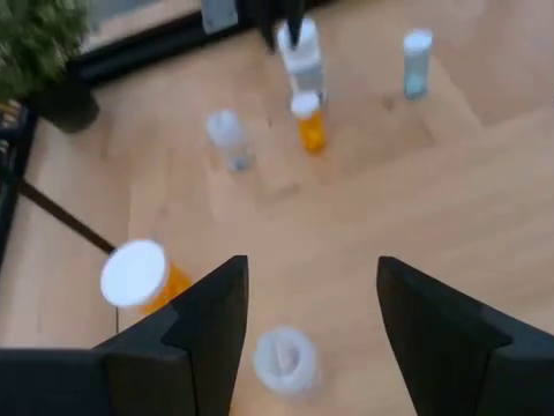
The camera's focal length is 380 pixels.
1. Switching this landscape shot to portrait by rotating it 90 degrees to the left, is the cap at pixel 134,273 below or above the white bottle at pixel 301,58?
below
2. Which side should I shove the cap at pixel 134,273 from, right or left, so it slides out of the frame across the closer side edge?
right
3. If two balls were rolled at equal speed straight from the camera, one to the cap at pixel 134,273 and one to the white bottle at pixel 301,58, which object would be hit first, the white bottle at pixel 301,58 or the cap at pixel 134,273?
the cap
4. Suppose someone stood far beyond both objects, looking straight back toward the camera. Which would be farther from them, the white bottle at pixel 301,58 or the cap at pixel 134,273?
the cap
